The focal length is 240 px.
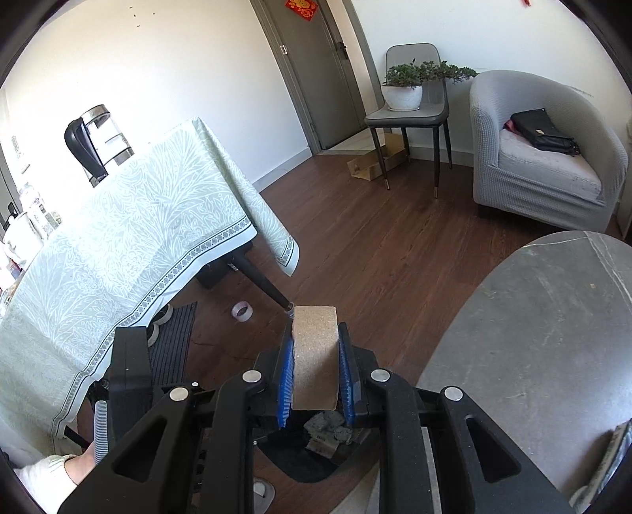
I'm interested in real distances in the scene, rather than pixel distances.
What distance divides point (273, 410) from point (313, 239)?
3.728 ft

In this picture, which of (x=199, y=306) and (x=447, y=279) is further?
(x=199, y=306)

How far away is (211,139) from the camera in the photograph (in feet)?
1.300

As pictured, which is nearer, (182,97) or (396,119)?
(396,119)

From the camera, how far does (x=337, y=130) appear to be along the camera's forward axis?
218.8 cm

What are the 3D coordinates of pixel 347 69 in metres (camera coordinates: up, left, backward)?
(2.085, -0.341, -1.919)

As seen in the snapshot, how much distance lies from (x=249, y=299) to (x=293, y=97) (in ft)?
5.969

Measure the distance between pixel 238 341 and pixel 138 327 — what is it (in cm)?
80.1

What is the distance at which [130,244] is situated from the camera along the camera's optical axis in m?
0.356

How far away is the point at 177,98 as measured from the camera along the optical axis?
1173mm

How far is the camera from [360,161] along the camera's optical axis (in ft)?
5.036

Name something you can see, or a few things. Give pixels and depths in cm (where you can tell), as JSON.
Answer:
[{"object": "brown cardboard tape ring", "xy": [315, 356]}, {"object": "pale patterned cloth", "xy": [119, 257], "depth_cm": 34.3}, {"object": "bin", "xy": [312, 455], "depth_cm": 50.1}]

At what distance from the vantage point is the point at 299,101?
1812 millimetres

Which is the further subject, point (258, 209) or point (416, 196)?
point (416, 196)

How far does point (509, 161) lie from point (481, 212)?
0.368 meters

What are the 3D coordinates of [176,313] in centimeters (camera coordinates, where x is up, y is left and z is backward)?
(-25.0, 74.2, -113.2)

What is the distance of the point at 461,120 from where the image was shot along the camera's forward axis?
1047 mm

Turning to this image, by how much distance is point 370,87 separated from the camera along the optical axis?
2.084 metres
